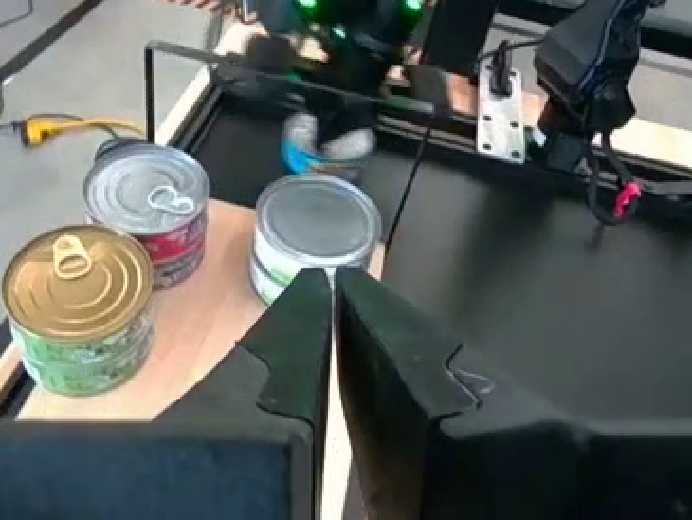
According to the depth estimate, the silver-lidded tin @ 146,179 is 0.428 meters from the camera.
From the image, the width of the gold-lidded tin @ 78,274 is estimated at 0.077 meters.
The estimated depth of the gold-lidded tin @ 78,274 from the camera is 0.359 meters.
